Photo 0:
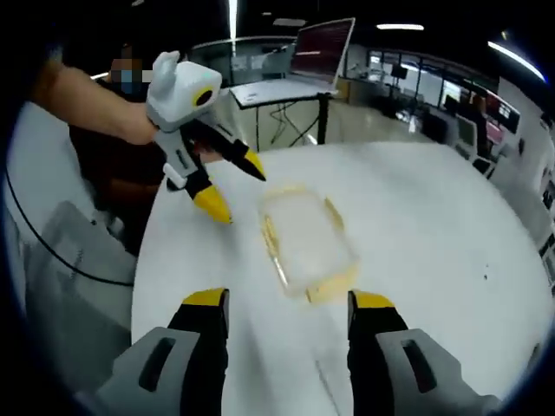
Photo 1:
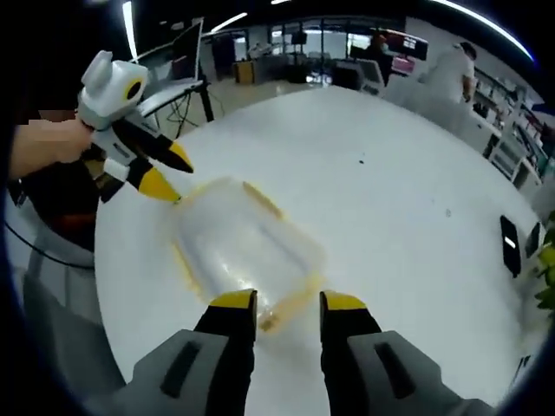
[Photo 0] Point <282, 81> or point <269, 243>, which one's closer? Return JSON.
{"estimate": "point <269, 243>"}
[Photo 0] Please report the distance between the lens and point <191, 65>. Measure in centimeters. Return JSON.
{"estimate_cm": 12.7}
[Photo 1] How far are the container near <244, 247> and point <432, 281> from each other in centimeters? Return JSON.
{"estimate_cm": 27.0}
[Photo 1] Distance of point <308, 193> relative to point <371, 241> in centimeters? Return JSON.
{"estimate_cm": 12.5}
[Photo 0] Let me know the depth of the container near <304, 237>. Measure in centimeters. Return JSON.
{"estimate_cm": 26.5}
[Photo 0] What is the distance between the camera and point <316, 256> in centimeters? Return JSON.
{"estimate_cm": 24.3}
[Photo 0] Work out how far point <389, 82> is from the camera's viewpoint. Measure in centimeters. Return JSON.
{"estimate_cm": 317.6}
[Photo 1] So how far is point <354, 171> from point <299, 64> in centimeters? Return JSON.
{"estimate_cm": 483.3}
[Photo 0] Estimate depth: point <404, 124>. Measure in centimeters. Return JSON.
{"estimate_cm": 329.1}
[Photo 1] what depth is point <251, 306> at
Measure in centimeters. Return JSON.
{"estimate_cm": 9.1}
